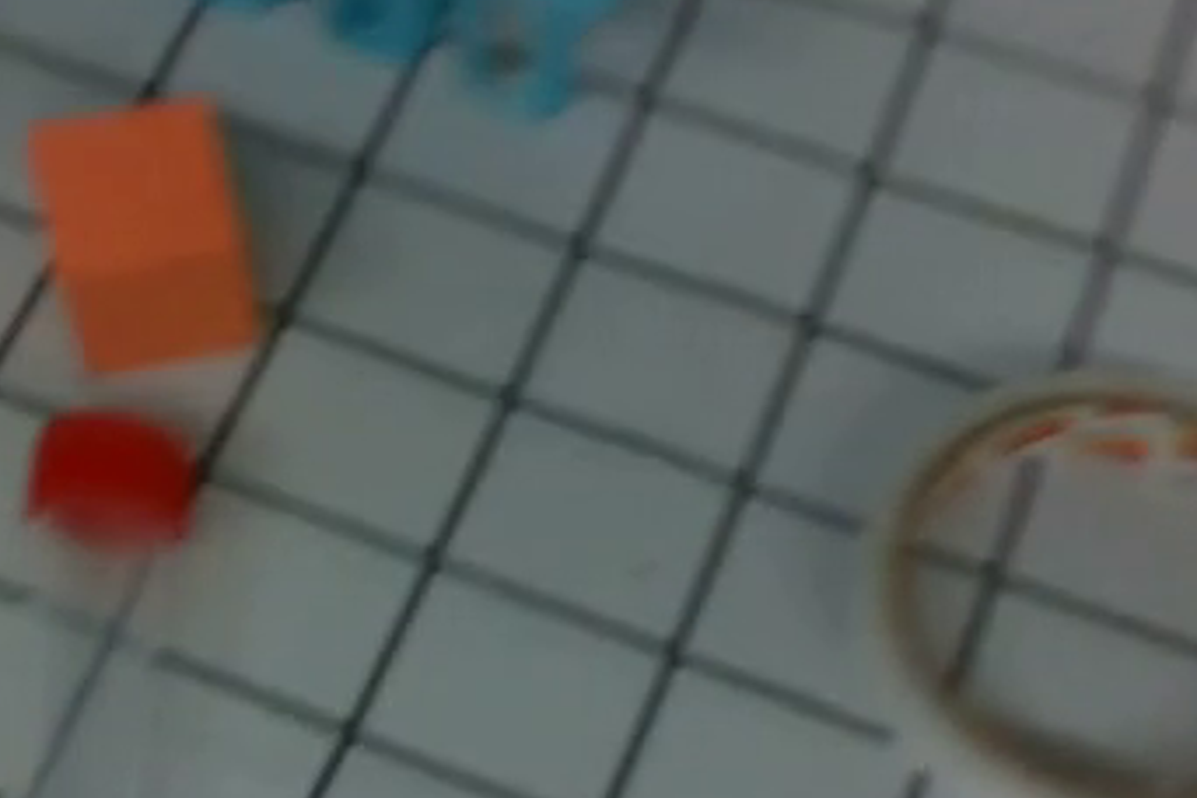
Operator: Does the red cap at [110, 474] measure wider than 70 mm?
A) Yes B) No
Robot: B) No
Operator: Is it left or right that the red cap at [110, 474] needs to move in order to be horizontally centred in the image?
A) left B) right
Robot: B) right
